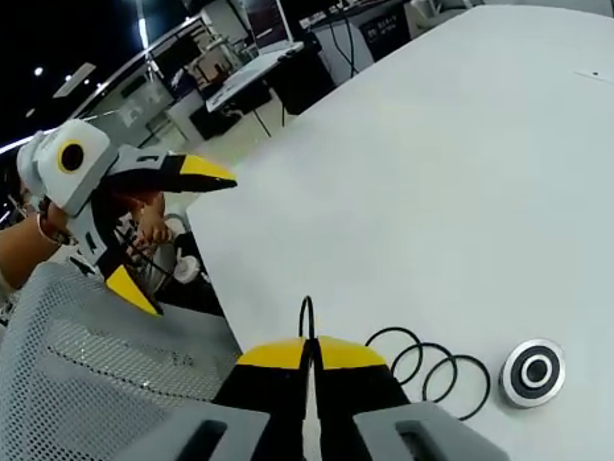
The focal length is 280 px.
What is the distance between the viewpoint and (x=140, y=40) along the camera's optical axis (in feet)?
11.46

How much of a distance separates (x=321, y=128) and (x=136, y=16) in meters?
4.71

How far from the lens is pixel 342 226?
272 millimetres

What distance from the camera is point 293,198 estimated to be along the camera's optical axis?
342 millimetres

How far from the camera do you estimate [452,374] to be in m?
0.14

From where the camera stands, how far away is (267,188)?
0.39 metres

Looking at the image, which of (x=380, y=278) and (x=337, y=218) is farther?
(x=337, y=218)

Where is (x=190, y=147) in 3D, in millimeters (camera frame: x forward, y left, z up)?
(3607, 1648, 1156)

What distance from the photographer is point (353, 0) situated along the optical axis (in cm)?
281.3

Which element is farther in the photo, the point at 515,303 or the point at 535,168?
the point at 535,168

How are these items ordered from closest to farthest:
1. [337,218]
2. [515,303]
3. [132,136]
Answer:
[515,303]
[337,218]
[132,136]

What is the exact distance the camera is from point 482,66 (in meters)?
0.34

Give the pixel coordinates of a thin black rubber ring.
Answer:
[307,312]

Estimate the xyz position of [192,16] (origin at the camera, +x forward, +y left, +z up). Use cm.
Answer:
(377.3, 215.3, 393.9)

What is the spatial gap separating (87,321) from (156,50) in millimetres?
5718

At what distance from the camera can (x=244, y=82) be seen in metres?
0.54

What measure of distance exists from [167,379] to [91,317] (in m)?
0.08

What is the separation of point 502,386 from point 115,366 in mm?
257
